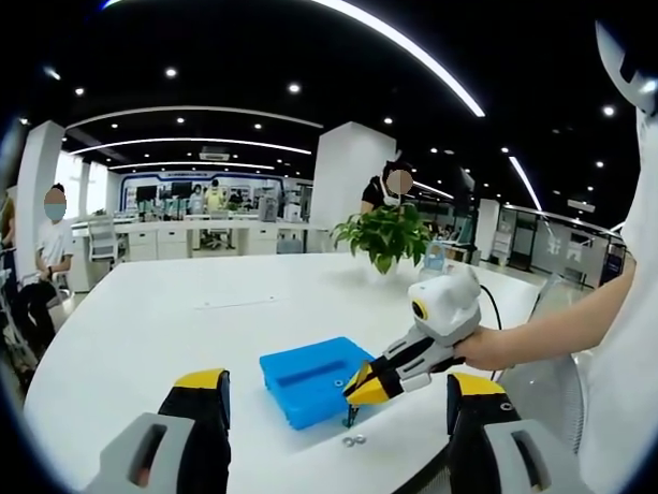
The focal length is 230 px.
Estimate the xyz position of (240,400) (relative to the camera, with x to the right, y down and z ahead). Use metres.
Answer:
(-0.137, 0.224, 0.263)

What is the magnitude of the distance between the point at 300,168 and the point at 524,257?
6360mm

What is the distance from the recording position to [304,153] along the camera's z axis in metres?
5.403

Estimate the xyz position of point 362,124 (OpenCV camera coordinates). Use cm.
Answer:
(50.8, -200.9, 326.5)

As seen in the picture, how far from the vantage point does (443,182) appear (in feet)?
15.416

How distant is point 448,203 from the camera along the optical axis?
4687 millimetres

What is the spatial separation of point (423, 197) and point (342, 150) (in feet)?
8.429

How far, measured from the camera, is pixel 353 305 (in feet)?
2.194

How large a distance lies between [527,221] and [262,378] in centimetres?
640.5

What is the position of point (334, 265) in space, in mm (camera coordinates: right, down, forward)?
(27, 95, 1134)

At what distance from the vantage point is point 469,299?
197 millimetres

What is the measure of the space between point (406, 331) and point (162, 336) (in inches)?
23.19

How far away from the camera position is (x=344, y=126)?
3260 millimetres

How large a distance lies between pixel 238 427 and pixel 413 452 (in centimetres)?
23.4

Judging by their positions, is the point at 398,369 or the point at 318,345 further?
the point at 318,345

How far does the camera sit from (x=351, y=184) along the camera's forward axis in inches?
130.06

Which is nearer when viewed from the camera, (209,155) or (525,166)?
(525,166)

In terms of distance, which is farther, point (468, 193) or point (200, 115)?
point (200, 115)

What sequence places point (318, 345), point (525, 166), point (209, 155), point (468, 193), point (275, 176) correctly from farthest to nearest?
point (275, 176)
point (209, 155)
point (525, 166)
point (468, 193)
point (318, 345)

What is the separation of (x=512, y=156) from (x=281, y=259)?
391.6cm

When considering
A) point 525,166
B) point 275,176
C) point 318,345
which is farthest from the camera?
point 275,176

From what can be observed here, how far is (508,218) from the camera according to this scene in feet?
14.683

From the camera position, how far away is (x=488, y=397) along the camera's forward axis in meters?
0.064
